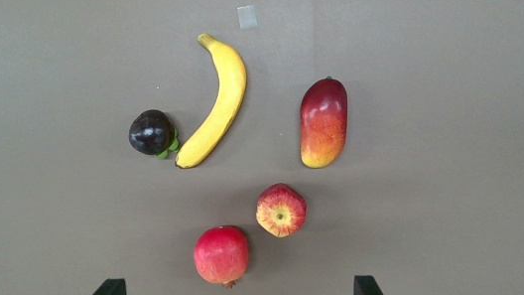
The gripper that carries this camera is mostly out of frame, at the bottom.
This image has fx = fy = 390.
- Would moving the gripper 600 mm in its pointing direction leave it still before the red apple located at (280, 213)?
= No.
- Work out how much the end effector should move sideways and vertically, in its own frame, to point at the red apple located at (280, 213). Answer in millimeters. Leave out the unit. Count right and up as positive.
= (27, -65)
